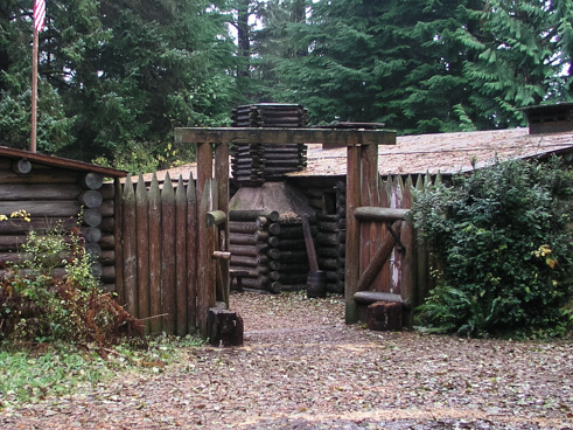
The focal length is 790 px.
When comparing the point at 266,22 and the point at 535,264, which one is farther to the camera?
the point at 266,22

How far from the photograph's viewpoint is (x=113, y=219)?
10.1 meters

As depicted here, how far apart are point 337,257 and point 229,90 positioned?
17966 mm

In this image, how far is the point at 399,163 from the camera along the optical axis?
57.2ft

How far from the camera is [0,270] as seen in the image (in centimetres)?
974

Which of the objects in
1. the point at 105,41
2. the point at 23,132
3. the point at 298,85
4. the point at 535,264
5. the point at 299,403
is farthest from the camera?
the point at 298,85

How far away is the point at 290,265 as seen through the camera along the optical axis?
18558 mm

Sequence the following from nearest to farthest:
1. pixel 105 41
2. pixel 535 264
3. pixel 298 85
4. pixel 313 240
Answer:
pixel 535 264, pixel 313 240, pixel 105 41, pixel 298 85

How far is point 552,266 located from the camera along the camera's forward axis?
10.8 metres

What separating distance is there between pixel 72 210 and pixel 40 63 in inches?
766

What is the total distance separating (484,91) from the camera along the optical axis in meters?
30.2

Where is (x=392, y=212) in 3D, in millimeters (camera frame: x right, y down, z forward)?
(1533, -43, 11819)

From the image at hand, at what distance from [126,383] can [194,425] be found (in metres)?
1.55

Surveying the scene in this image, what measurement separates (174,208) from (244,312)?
5.08 m

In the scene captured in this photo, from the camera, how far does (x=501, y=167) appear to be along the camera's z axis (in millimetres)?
11305

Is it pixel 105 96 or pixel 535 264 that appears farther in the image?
pixel 105 96

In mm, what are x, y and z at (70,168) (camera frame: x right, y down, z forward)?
(-2704, -579, 9706)

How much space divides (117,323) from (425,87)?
25053 millimetres

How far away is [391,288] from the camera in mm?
12200

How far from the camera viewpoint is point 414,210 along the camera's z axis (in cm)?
1159

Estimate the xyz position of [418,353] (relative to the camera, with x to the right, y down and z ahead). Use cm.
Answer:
(157, 166, 976)

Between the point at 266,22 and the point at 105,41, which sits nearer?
the point at 105,41

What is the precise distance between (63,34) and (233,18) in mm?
15364
